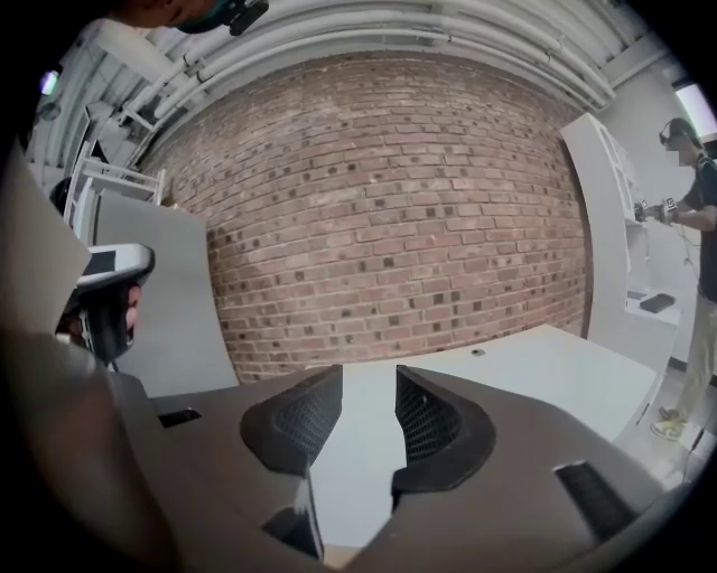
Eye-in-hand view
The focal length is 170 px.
<question>How far off is the surface at (214, 340) from whoever took this picture? Answer in mm. A rough figure will do.</question>
<answer>576 mm.</answer>
<question>distance camera the surface at (370, 222)
Answer in mm. A rough figure will do.</question>
<answer>626 mm.</answer>
<question>Please report the distance between the lens and the surface at (233, 249). Answer in mm. A rough figure will do.</question>
<answer>656 mm.</answer>
<question>Where along the depth axis is the surface at (503, 245), counting from the camera? Answer in mm. A rough figure will do.</question>
<answer>612 mm.</answer>
<question>Say the depth of the surface at (351, 254). Answer in mm. A rough figure will do.</question>
<answer>641 mm.</answer>
<question>I want to know how far the surface at (278, 181) is from the camera. Answer in mm. A rough figure will do.</question>
<answer>617 mm.</answer>
<question>What's the camera depth reading for the surface at (247, 212)? Answer in mm. A rough figure will do.</question>
<answer>635 mm.</answer>
